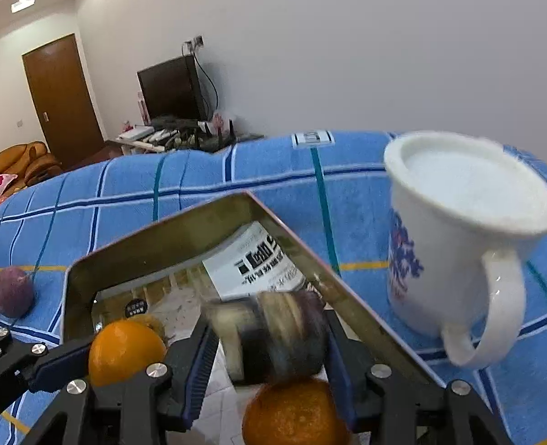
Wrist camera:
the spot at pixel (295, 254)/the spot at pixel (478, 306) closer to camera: The spot at pixel (478, 306)
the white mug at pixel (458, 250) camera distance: 9.6 cm
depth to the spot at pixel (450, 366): 12.1 cm
